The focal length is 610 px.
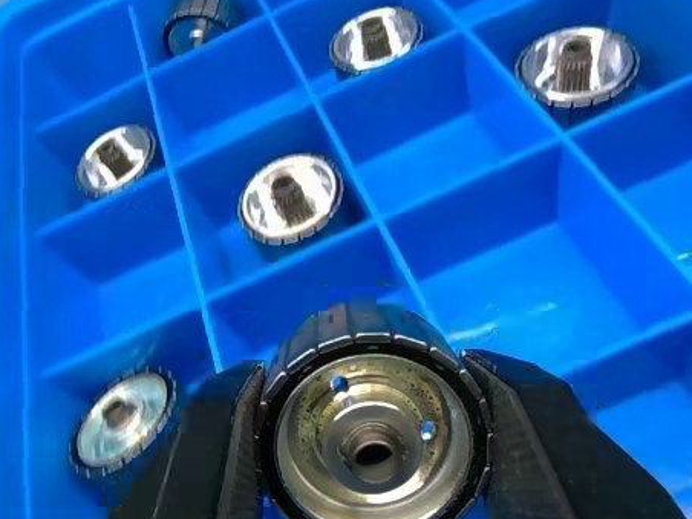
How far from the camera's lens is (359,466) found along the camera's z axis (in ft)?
0.299

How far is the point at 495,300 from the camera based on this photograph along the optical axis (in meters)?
0.174

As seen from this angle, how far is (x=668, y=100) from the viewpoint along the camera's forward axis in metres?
0.160

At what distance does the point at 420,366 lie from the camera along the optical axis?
92 mm

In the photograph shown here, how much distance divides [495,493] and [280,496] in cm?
3.2

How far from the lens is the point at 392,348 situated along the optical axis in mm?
91

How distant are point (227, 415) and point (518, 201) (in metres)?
0.115

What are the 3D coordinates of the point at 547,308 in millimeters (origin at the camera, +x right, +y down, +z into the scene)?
(55, 14, 169)

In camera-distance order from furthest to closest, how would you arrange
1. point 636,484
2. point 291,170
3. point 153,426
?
point 291,170 → point 153,426 → point 636,484

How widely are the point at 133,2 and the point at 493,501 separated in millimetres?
224

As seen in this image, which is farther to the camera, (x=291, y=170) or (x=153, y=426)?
(x=291, y=170)

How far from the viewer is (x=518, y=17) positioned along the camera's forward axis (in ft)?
0.633

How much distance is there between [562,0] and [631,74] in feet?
0.114

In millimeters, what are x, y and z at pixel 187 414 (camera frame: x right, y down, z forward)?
(-22, 22, 82)

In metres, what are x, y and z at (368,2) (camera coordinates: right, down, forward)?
(0.008, -0.093, 0.222)

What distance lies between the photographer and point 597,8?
19.7cm

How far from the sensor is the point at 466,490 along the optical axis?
9.0 cm

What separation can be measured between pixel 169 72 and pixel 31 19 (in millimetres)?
66

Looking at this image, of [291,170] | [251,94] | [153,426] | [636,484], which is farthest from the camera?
[251,94]

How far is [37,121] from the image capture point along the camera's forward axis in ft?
0.711

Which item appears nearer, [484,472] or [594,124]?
[484,472]

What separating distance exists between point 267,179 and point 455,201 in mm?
60

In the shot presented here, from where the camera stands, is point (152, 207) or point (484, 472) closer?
point (484, 472)
